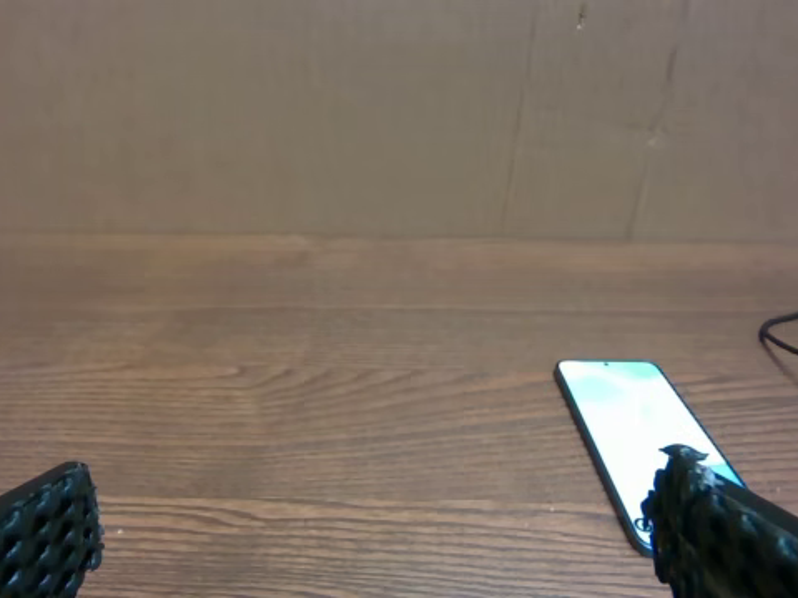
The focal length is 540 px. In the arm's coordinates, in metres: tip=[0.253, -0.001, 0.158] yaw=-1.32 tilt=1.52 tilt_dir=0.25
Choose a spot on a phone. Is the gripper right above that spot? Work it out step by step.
Phone: at (632, 414)
Where the gripper would land: below the picture
Error right in the picture ≈ 0.185 m
Error up in the picture ≈ 0.205 m
Picture right, in the arm's axes = (cos(yaw), sin(yaw)) = (cos(-1.32), sin(-1.32)) = (0.248, -0.969)
Picture up, in the arm's axes = (-sin(yaw), cos(yaw)) = (0.969, 0.248)
Move = error right · picture right + error up · picture up = 0.185 · (0.248, -0.969) + 0.205 · (0.969, 0.248) = (0.245, -0.128) m
New position = tip + move = (0.253, -0.001) + (0.245, -0.128) = (0.498, -0.129) m
Length of the move = √(0.245² + (-0.128)²) = 0.276 m
Lined up (within 0.02 m)? 0.276 ≥ 0.02, so no
